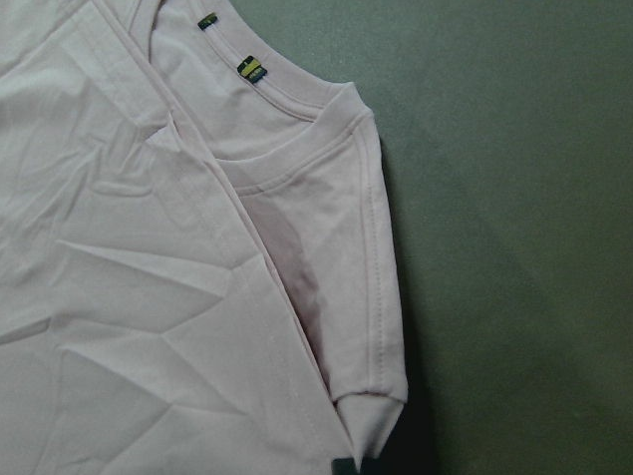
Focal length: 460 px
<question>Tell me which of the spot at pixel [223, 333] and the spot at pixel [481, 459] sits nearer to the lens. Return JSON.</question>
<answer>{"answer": "spot at pixel [481, 459]"}</answer>
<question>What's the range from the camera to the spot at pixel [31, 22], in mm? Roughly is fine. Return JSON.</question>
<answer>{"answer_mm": 331}</answer>
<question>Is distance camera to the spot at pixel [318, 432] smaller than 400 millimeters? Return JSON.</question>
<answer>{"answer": true}</answer>
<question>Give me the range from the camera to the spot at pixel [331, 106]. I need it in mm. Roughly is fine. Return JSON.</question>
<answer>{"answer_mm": 244}</answer>
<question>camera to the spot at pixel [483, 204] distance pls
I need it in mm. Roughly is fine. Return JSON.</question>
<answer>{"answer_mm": 210}</answer>
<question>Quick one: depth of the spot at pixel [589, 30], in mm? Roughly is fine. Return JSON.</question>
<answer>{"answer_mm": 215}</answer>
